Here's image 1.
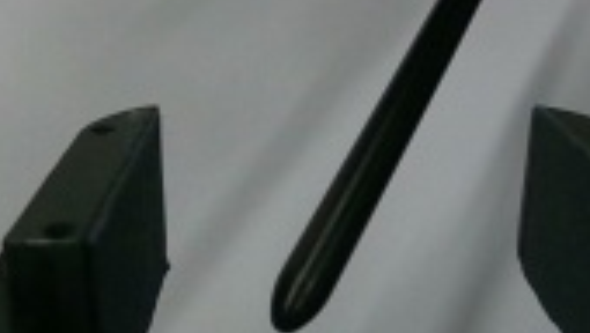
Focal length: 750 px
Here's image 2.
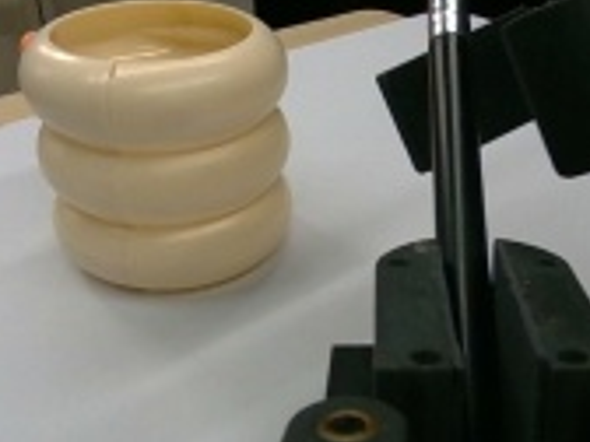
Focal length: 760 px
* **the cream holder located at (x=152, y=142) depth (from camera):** 28 centimetres
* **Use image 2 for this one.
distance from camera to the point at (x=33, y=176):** 42 centimetres
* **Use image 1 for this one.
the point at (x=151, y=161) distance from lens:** 10 centimetres
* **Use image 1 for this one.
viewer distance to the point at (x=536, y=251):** 10 centimetres
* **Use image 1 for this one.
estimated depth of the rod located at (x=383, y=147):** 12 centimetres
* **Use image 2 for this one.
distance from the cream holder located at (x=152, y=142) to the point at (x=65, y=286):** 9 centimetres
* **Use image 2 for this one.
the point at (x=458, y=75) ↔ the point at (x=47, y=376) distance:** 22 centimetres
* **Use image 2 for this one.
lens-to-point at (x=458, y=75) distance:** 11 centimetres
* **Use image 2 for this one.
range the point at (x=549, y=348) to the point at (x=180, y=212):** 24 centimetres
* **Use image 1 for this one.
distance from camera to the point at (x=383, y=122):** 13 centimetres
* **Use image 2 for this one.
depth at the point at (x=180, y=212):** 30 centimetres
